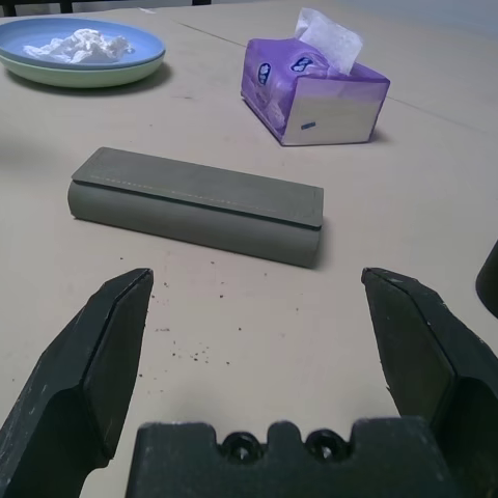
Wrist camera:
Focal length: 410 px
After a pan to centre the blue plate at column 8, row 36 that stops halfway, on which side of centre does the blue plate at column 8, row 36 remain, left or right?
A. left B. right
A. left
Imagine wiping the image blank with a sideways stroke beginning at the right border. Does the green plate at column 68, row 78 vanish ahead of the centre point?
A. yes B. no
B. no
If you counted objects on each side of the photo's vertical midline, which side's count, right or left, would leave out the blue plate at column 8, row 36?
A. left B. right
B. right
